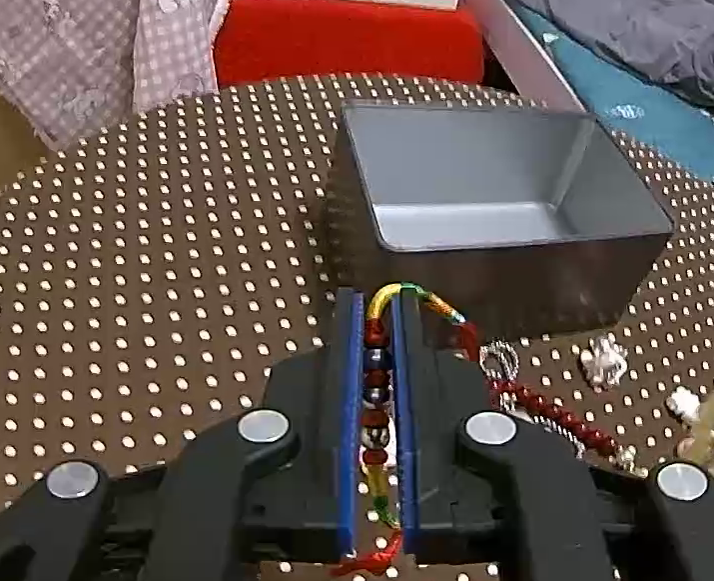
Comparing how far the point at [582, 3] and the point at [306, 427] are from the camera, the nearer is the point at [306, 427].
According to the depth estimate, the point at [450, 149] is thirty-one centimetres from the camera.
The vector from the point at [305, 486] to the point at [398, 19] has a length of one hundred forty-six centimetres.
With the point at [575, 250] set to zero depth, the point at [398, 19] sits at one hundred thirteen centimetres.
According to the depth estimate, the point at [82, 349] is twenty-four centimetres from the camera.
